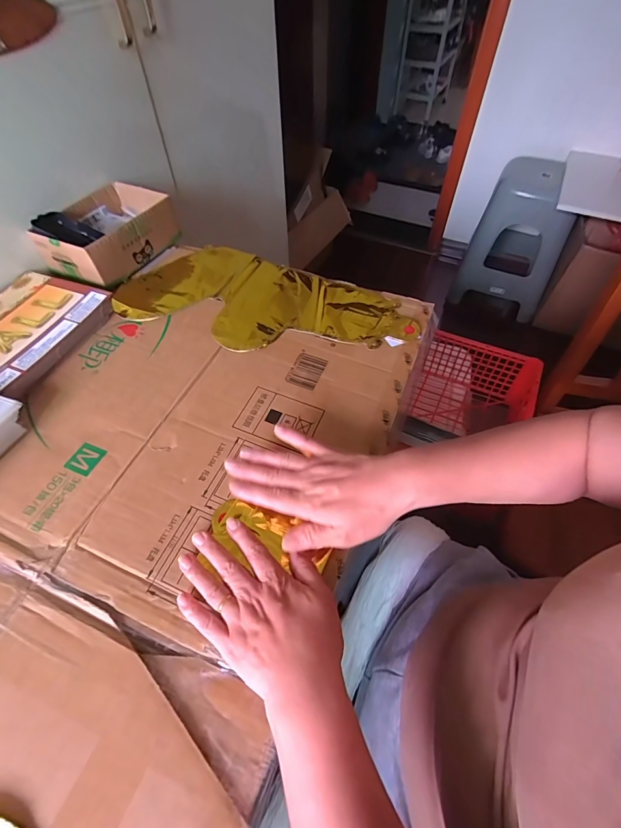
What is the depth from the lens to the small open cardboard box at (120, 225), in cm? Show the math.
Opposite edges: (49, 269), (171, 201)
Actual span across the view ≈ 22.7 cm
Apparent span = √((171 - 49)² + (269 - 201)²) = 140 px
Focal length ≈ 370 px
Depth = focal length × actual span / apparent span = 370 × 22.7 / 140 = 60.0 cm
